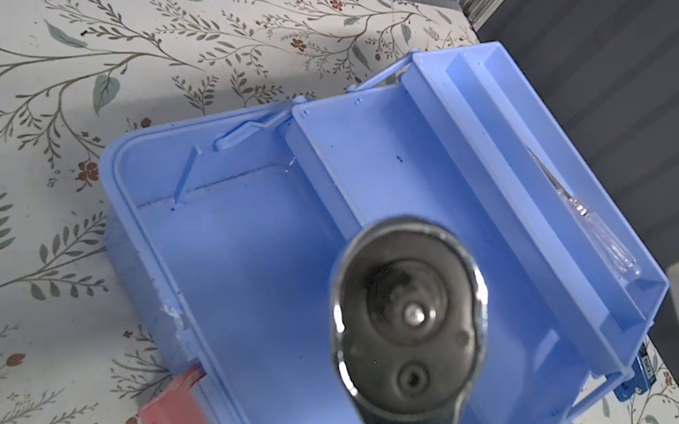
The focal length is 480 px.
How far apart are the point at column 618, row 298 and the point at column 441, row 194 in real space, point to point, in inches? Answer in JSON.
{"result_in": 5.6}
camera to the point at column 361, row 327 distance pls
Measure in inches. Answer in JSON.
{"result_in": 3.1}
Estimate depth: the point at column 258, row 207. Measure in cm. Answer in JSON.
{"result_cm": 35.7}
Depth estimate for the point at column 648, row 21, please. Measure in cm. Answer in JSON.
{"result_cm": 52.5}
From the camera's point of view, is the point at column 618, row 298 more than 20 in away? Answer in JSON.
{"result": false}
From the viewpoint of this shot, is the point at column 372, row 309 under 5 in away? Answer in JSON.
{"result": true}
